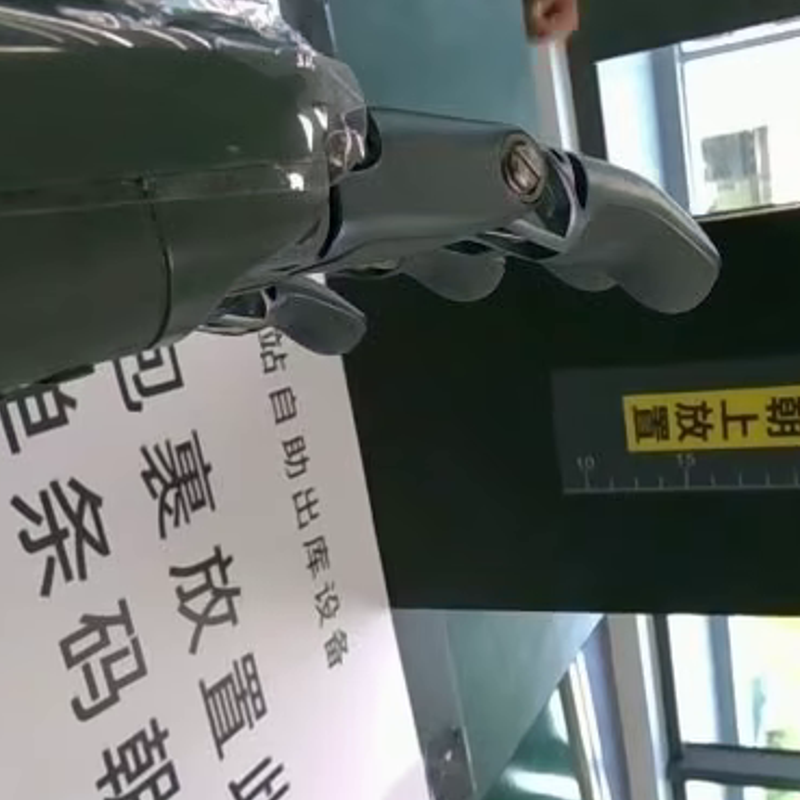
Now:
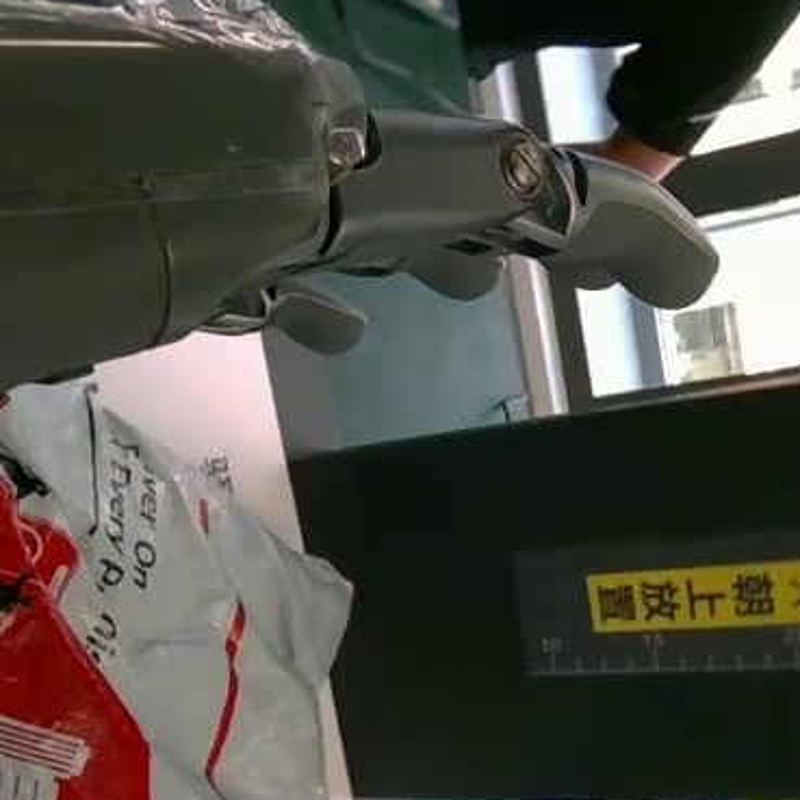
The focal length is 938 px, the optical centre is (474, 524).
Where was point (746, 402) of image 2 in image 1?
[779, 224]
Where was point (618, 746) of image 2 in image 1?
[647, 561]
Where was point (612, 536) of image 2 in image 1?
[650, 358]
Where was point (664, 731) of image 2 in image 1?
[691, 547]
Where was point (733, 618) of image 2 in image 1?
[765, 439]
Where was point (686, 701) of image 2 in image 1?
[714, 519]
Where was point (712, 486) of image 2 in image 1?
[752, 308]
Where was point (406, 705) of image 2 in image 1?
[443, 521]
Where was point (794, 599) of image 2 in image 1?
out of view
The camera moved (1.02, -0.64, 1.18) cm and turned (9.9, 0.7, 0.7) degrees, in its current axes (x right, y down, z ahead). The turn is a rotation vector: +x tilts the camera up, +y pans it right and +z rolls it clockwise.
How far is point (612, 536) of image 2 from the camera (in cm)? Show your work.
In image 1: (650, 358)
Lens distortion: small
Corrected for the turn = (650, 358) rotated by (-9.9, -0.7, -0.7) degrees = (634, 520)
Parallax in x = 634 - 612 = 22 px
Pixels from centre = 634 - 474 = 160 px
Depth = (focal length * move right - pixels from centre * move ahead) / parallax = (938 * 1.02 - 160 * 1.18) / 22 = (956.76 - 188.8) / 22 = 767.96 / 22 = 34.9 cm
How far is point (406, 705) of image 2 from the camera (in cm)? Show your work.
In image 1: (443, 521)
Lens distortion: small
Corrected for the turn = (443, 521) rotated by (-9.9, -0.7, -0.7) degrees = (432, 685)
Parallax in x = 432 - 406 = 26 px
Pixels from centre = 432 - 474 = -42 px
Depth = (focal length * move right - pixels from centre * move ahead) / parallax = (938 * 1.02 - (-42) * 1.18) / 26 = (956.76 - (-49.56)) / 26 = 1006.32 / 26 = 38.7 cm
